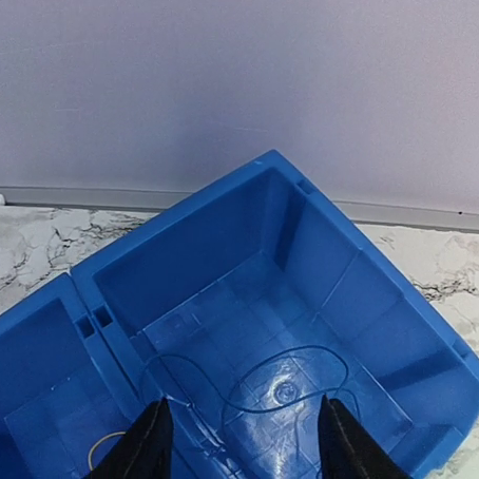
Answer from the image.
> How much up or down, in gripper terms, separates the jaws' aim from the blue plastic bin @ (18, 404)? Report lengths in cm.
13.6 cm down.
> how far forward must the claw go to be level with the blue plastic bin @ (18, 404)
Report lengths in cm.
Roughly 8.6 cm.
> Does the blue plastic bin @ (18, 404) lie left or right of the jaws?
Left.
